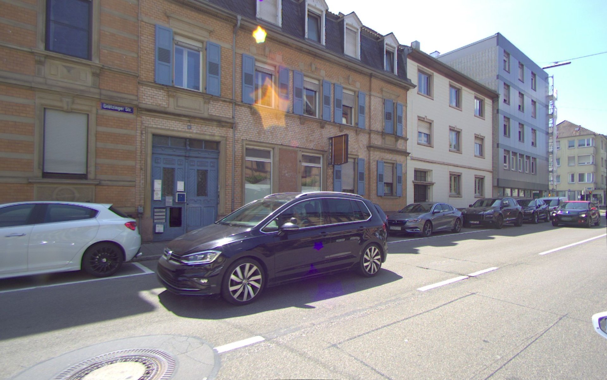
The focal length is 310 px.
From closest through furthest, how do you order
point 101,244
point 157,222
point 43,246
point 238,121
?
point 43,246
point 101,244
point 157,222
point 238,121

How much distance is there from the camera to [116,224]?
6.15m

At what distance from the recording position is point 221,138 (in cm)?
1138

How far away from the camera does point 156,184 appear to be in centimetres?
1023

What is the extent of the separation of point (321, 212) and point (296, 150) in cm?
800

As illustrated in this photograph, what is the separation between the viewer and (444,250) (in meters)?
8.60

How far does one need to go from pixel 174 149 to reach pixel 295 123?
5209 mm

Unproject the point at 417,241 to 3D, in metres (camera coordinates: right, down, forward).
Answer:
(3.69, 1.56, 10.30)

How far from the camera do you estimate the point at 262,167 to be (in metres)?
16.0

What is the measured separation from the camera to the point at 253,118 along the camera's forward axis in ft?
40.5

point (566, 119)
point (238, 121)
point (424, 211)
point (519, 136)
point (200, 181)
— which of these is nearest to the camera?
point (200, 181)

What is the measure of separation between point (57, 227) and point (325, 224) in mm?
4803

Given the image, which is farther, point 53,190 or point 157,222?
point 157,222

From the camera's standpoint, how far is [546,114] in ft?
113

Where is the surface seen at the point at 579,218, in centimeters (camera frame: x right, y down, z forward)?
(1573, 148, 1792)

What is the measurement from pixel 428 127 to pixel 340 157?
9210 mm

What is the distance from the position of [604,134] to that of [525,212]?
6328 cm

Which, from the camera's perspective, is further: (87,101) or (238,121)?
(238,121)

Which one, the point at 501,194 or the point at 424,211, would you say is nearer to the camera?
the point at 424,211

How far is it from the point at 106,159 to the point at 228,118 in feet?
13.8

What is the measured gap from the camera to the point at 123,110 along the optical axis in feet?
31.0

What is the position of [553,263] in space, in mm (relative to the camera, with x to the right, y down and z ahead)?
(5540, 1529, 6955)

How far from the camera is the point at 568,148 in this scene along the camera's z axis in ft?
181
